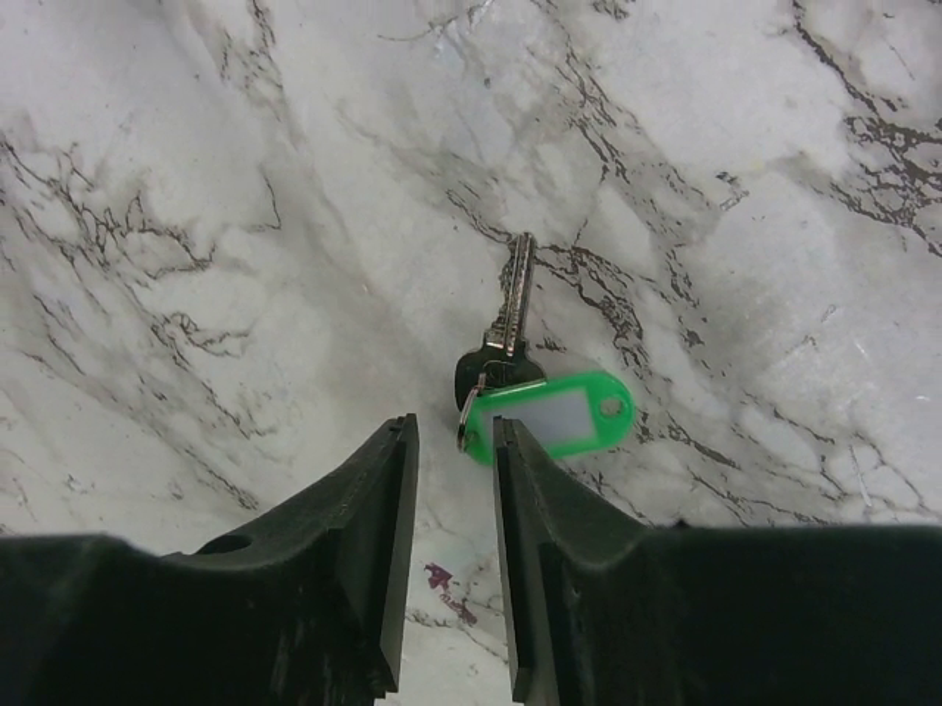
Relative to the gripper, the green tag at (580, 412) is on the right.
